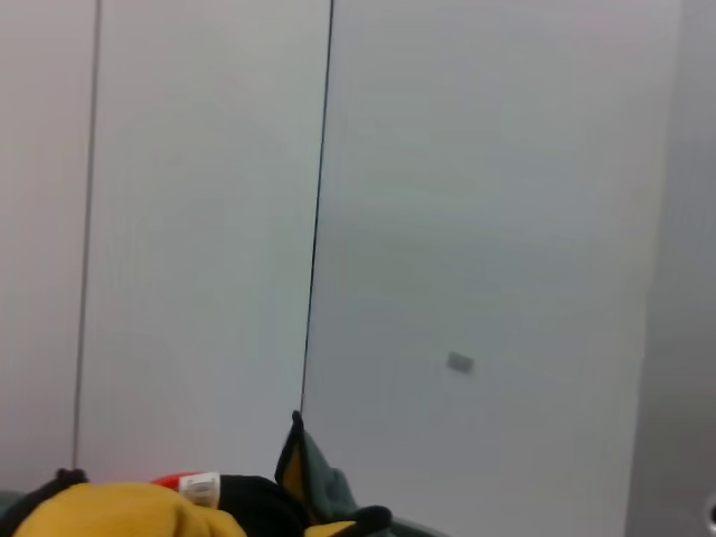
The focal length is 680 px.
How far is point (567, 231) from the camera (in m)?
0.78
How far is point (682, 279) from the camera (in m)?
0.75
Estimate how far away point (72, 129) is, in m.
0.46
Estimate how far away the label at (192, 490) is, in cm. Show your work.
Real size ≈ 2.2 cm
Edge pixels: (178, 490), (219, 490)
Apparent size = 219 - 178 = 41 px
Distance from the camera = focal length · real size / apparent size = 680 · 2.2 / 41 = 36.5 cm
